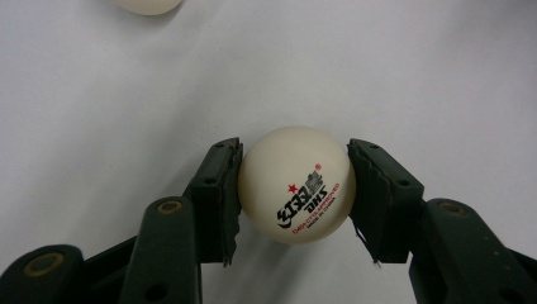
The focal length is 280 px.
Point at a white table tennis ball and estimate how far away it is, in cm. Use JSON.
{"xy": [296, 180], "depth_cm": 6.8}
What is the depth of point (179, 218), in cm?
6.4
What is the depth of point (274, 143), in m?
0.075
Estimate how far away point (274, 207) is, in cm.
6.9
